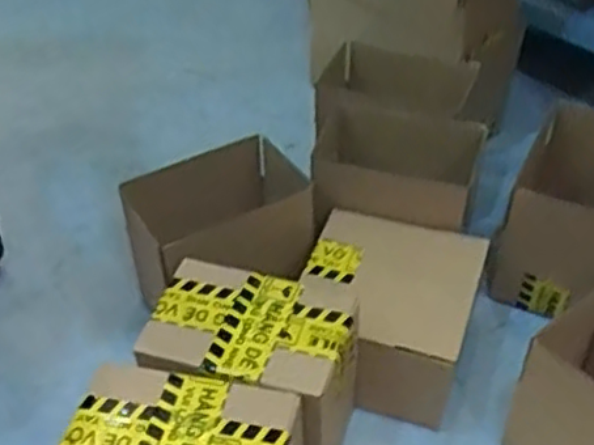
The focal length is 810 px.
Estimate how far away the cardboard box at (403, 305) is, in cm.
76.6
